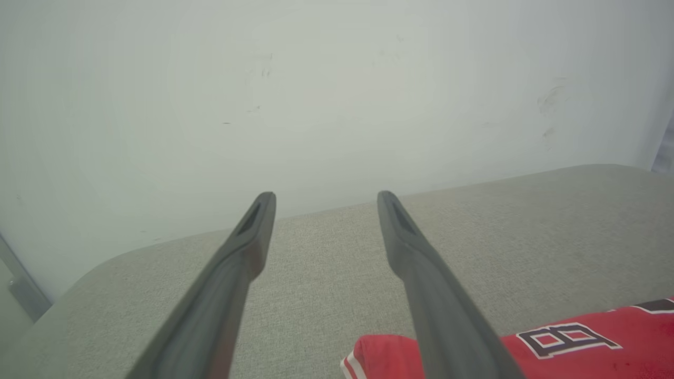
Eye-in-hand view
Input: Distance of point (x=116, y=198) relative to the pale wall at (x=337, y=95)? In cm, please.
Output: About 57.0 centimeters.
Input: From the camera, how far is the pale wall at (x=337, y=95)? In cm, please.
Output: 58.0 centimeters, roughly.
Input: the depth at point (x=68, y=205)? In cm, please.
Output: The camera is 57.2 centimeters from point (x=68, y=205).
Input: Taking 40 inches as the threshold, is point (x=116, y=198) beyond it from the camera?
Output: no
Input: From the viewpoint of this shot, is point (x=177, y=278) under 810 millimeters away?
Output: yes
